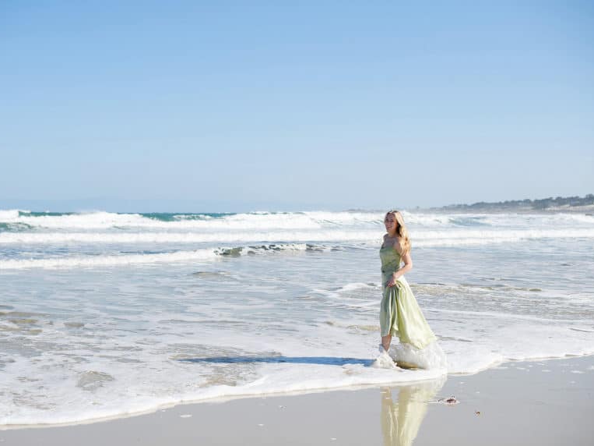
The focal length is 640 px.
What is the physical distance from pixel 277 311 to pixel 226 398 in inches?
193

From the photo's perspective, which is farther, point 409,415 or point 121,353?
point 121,353

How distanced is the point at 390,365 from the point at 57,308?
244 inches

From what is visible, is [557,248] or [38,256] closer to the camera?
[38,256]

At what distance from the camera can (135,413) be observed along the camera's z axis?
507 centimetres

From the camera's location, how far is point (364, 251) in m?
23.8

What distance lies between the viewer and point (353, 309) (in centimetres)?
1076

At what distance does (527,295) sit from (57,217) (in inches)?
1514

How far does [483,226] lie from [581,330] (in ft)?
138

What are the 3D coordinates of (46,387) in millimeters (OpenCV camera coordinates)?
(-2264, 1487, 5735)

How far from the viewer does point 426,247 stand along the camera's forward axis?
1039 inches

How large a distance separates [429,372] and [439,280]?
856 cm

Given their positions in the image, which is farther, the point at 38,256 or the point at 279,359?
the point at 38,256

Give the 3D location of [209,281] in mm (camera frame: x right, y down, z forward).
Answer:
(-2002, 1332, 14604)

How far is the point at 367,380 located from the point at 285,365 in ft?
3.40

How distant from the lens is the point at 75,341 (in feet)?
25.7

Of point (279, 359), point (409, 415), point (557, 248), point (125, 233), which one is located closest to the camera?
point (409, 415)

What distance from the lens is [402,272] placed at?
6636 mm

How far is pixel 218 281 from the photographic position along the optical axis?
14613 mm

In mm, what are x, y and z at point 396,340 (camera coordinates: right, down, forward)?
(1246, 1466, 7973)

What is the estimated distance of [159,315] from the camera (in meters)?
9.91

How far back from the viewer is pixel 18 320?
360 inches

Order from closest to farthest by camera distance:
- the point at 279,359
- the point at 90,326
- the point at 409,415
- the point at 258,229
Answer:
the point at 409,415 → the point at 279,359 → the point at 90,326 → the point at 258,229
